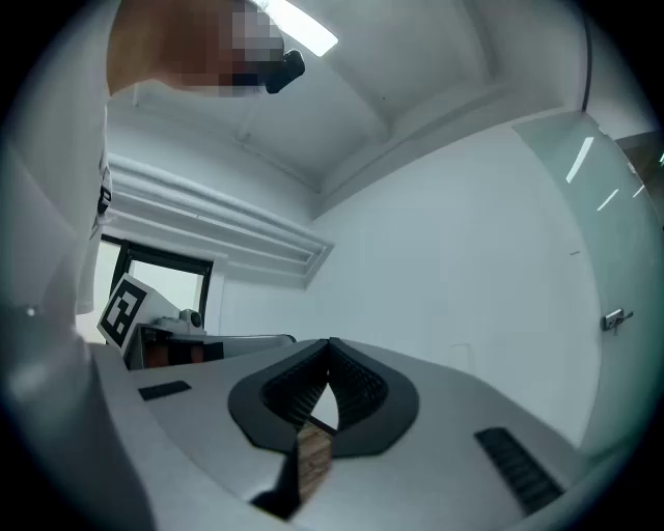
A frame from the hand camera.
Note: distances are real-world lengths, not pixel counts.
how far away is the spot at <239, 323> from the spot at <259, 274>
Tell me briefly.

Estimated: 0.5 m.

how far away is the spot at <257, 324> from the spot at <256, 162>
Tell me briefly.

Estimated: 1.9 m.

how far away is the spot at <442, 323> from the spot at <395, 341>
Tell me briefly.

Estimated: 0.3 m.

